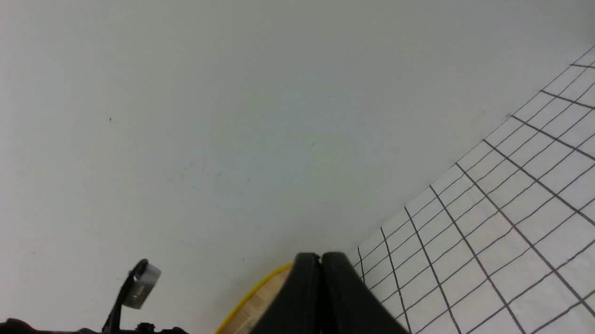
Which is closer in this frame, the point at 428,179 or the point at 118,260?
the point at 428,179

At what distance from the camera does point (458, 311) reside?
39.5cm

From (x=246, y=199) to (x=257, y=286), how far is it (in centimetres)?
14.8

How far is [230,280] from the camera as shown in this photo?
0.701 m

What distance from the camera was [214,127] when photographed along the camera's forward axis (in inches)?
23.83

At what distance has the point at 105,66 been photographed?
576mm

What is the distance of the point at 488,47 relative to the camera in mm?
558

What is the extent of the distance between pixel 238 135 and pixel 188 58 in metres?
0.121

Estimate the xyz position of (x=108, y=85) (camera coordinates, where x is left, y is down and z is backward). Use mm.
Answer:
(254, -110, -585)

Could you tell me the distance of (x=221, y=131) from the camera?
60.8 cm

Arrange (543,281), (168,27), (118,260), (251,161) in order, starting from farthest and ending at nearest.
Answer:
(118,260), (251,161), (168,27), (543,281)

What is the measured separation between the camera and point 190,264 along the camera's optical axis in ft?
2.266

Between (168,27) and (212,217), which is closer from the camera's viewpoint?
(168,27)

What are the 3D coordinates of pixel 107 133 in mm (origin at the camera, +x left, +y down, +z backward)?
(267, -47, -611)

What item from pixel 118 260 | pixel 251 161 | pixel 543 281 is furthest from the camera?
pixel 118 260

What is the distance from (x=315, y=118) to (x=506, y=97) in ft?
0.856

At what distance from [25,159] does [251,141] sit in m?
0.328

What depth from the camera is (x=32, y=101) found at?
1.953 ft

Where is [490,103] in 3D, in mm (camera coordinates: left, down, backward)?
(-265, -87, -584)

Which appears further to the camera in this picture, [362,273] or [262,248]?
[262,248]

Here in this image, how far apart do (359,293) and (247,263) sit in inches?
24.37

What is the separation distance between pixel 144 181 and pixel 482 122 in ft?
1.620

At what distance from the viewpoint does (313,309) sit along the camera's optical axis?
8.5 cm
